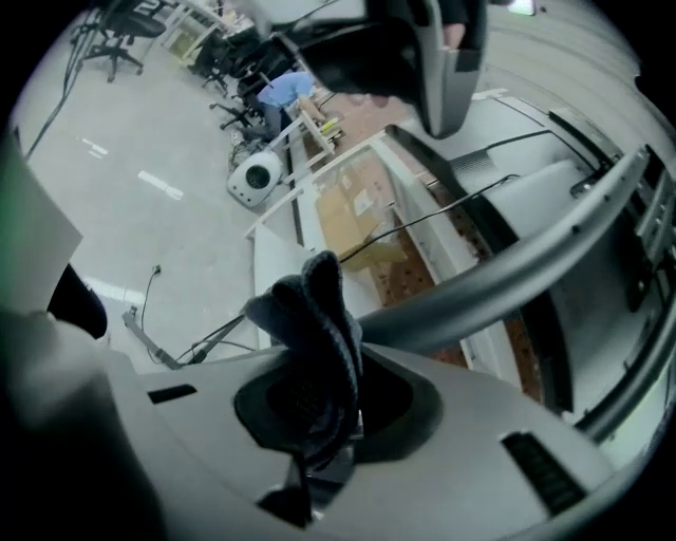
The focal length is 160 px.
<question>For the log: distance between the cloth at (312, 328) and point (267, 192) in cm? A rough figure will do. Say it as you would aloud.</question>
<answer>one hundred forty-six centimetres</answer>
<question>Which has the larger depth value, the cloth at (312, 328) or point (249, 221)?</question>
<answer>point (249, 221)</answer>
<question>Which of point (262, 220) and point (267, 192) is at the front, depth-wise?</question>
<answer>point (262, 220)</answer>
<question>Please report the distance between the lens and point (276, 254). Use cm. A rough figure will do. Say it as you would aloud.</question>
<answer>one hundred centimetres</answer>
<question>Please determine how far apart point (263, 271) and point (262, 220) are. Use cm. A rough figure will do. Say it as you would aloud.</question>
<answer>forty centimetres</answer>
